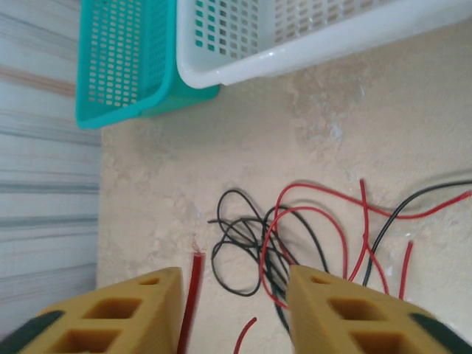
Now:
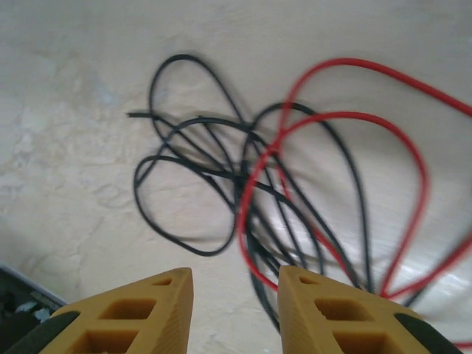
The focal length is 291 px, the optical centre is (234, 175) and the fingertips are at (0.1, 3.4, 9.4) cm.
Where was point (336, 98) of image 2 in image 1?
[297, 200]
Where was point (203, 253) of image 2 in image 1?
[247, 295]
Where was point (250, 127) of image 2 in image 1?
[264, 220]
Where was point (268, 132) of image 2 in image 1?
[271, 221]
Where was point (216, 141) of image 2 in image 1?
[249, 229]
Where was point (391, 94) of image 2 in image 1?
[319, 196]
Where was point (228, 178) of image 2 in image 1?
[255, 247]
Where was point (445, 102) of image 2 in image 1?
[341, 197]
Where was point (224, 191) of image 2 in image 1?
[255, 256]
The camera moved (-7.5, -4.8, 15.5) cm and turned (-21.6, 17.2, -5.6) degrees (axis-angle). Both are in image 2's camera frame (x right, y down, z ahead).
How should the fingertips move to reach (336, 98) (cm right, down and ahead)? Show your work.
Same point in image 1: (297, 200)
Lens distortion: small
With the camera's turn undone = (297, 200) rotated by (21.6, -17.2, 5.6) degrees = (211, 90)
Parallax in x = 211 - 336 = -125 px
Pixels from centre = 211 - 234 = -23 px
Depth = (focal length * move right - pixels from centre * move ahead) / parallax = (291 * (-7.5) - (-23) * 15.5) / (-125) = (-2182.5 - (-356.5)) / (-125) = -1826 / (-125) = 14.6 cm
Right of the camera = (x - centre x) * depth / focal length = (336 - 234) * 14.6 / 291 = 5.1 cm
Down from the camera = (y - centre y) * depth / focal length = (98 - 175) * 14.6 / 291 = -3.9 cm
From the fingertips = (right, down, depth) - fingertips = (5.1, -3.9, 14.6) - (0.1, 3.4, 9.4) = (5.0, -7.3, 5.2) cm
Between the fingers? no
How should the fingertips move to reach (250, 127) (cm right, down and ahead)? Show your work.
Same point in image 1: (264, 220)
Lens distortion: small
With the camera's turn undone = (264, 220) rotated by (21.6, -17.2, 5.6) degrees = (176, 106)
Parallax in x = 176 - 250 = -74 px
Pixels from centre = 176 - 234 = -58 px
Depth = (focal length * move right - pixels from centre * move ahead) / parallax = (291 * (-7.5) - (-58) * 15.5) / (-74) = (-2182.5 - (-899)) / (-74) = -1283.5 / (-74) = 17.3 cm
Right of the camera = (x - centre x) * depth / focal length = (250 - 234) * 17.3 / 291 = 1.0 cm
Down from the camera = (y - centre y) * depth / focal length = (127 - 175) * 17.3 / 291 = -2.9 cm
From the fingertips = (right, down, depth) - fingertips = (1.0, -2.9, 17.3) - (0.1, 3.4, 9.4) = (0.9, -6.3, 7.9) cm
Between the fingers? no
